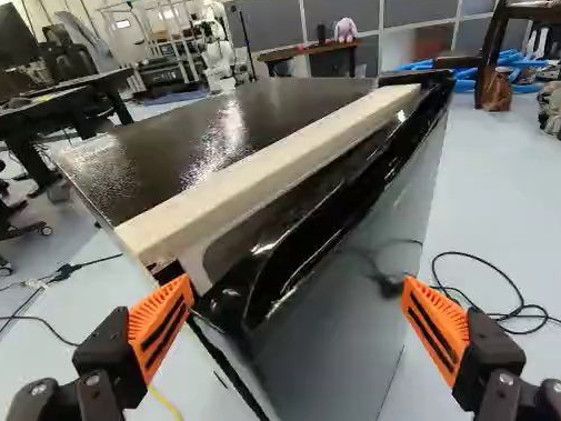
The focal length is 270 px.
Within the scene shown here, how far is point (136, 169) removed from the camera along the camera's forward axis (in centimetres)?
30.0

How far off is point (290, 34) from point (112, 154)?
325.6 cm

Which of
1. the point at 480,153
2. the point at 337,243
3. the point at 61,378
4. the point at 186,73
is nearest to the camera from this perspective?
the point at 337,243

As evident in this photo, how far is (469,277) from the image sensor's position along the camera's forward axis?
3.270 feet

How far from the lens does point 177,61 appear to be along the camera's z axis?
483.3 centimetres

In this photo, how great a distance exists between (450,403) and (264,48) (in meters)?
3.379

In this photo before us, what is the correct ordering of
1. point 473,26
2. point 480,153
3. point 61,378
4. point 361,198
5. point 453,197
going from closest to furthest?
point 361,198
point 61,378
point 453,197
point 480,153
point 473,26

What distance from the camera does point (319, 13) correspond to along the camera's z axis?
2925mm

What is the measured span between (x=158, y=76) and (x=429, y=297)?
5.774 meters

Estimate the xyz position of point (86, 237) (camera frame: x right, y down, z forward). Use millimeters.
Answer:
(-1229, 175, 1737)

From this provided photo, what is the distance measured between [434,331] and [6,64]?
2096 mm

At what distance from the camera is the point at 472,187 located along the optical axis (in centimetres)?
148.0

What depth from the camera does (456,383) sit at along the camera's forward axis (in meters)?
0.109

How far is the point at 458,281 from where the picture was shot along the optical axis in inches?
38.96

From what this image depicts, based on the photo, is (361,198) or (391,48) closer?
(361,198)

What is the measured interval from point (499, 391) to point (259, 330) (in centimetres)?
11.6

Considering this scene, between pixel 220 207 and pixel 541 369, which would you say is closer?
pixel 220 207

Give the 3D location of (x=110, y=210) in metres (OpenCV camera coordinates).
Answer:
(-0.144, 0.001, 0.235)

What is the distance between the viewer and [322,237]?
20.5 cm

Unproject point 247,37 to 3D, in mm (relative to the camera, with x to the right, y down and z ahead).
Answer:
(-330, -1755, 2823)

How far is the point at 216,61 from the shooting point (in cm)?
260.9

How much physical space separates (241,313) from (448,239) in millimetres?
1313

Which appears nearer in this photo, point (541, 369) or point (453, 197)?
point (541, 369)
